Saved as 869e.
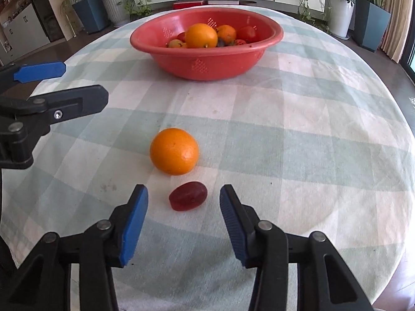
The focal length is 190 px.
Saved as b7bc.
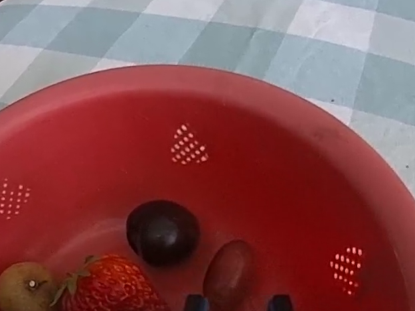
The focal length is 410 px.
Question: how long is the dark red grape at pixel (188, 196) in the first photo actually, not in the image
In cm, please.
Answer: About 2.7 centimetres

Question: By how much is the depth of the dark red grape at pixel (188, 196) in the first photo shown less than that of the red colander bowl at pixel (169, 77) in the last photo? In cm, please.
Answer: 2.4 centimetres

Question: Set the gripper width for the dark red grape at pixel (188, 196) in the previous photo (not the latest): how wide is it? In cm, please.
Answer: About 1.9 centimetres

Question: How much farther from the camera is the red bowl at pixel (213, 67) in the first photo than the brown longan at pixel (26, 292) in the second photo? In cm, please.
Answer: 4.7 centimetres

